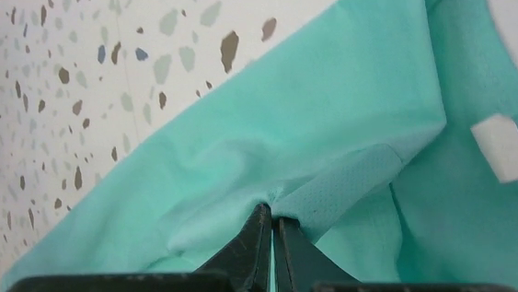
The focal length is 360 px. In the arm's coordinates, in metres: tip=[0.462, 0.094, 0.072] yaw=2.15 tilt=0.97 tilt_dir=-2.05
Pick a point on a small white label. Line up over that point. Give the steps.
Small white label: at (499, 137)
Going straight down, the gripper lands at: (335, 197)
Offset right in the image: about 0.074 m
Offset up in the image: about 0.031 m
Image right, in the arm's axes = (cos(yaw), sin(yaw)) = (cos(2.15), sin(2.15)) = (-0.547, 0.837)
Image up, in the arm's axes = (-sin(yaw), cos(yaw)) = (-0.837, -0.547)
Move = offset right * image right + offset up * image up = 0.074 * (-0.547, 0.837) + 0.031 * (-0.837, -0.547) = (-0.066, 0.045) m
Target = tip + move = (0.462, 0.094) + (-0.066, 0.045) = (0.396, 0.139) m
Distance to move = sqrt((-0.066)^2 + 0.045^2) = 0.080 m
Lined up already (within 0.02 m)? 0.080 >= 0.02, so no
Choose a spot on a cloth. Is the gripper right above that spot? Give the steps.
Cloth: at (343, 130)
Going straight down, the gripper lands at: (335, 197)
Offset right in the image: about 0.006 m
Offset up in the image: about 0.036 m
Image right, in the arm's axes = (cos(yaw), sin(yaw)) = (cos(2.15), sin(2.15)) = (-0.547, 0.837)
Image up, in the arm's axes = (-sin(yaw), cos(yaw)) = (-0.837, -0.547)
Move = offset right * image right + offset up * image up = 0.006 * (-0.547, 0.837) + 0.036 * (-0.837, -0.547) = (-0.033, -0.015) m
Target = tip + move = (0.462, 0.094) + (-0.033, -0.015) = (0.429, 0.079) m
Distance to move = sqrt((-0.033)^2 + (-0.015)^2) = 0.036 m
Lined up (within 0.02 m)? 0.036 >= 0.02, so no
